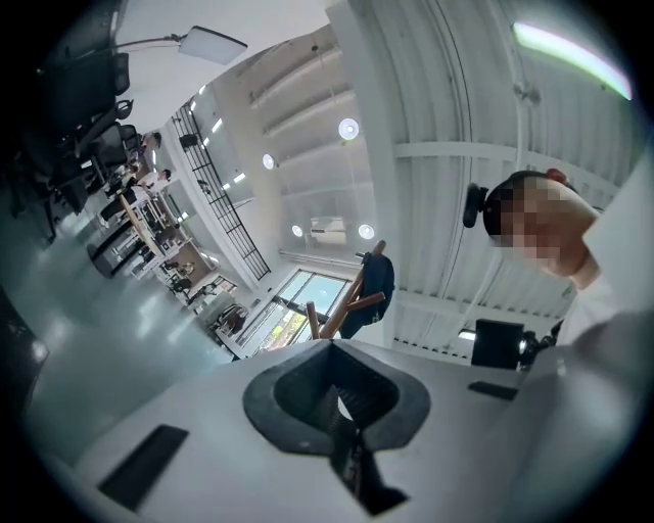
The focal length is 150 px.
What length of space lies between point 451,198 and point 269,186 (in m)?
6.796

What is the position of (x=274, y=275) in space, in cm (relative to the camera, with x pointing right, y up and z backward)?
(-276.4, -63.4, -718.4)

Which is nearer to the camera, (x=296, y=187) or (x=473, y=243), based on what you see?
(x=473, y=243)

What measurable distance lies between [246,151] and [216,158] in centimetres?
123.6

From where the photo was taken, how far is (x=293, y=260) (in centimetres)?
768.6

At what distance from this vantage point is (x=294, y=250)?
25.309 feet

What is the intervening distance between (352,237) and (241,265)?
466.0 centimetres

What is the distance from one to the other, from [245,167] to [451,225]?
6.833 meters

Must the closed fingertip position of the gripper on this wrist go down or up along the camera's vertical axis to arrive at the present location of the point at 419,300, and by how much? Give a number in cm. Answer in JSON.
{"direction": "down", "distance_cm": 55.4}

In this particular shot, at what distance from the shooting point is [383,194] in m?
1.403

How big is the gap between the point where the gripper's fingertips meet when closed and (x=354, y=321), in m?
0.356

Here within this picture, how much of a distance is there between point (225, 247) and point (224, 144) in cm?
415.1

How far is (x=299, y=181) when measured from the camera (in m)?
5.260

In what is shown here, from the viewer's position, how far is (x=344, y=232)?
18.559ft

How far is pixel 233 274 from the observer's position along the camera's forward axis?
21.478ft

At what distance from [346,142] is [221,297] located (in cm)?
748.1

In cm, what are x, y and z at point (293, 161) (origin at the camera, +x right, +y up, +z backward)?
(-134.3, 359.1, -484.6)

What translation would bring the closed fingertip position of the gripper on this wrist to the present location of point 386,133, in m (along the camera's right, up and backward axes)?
(0.455, 1.136, -0.915)

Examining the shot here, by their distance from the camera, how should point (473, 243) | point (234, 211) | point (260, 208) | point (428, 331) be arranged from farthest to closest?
point (260, 208)
point (234, 211)
point (428, 331)
point (473, 243)

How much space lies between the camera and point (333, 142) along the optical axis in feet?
12.587

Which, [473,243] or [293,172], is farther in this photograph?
[293,172]

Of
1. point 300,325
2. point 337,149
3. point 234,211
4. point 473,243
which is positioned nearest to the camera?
point 473,243

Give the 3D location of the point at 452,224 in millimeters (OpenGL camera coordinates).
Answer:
(1330, 421, -1419)

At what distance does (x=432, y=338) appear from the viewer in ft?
9.332

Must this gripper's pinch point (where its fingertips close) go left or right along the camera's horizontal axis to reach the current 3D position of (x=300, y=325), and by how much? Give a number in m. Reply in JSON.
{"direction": "left", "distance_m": 1.023}

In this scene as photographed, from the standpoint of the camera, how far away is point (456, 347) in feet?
8.643

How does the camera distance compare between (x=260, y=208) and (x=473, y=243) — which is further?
(x=260, y=208)
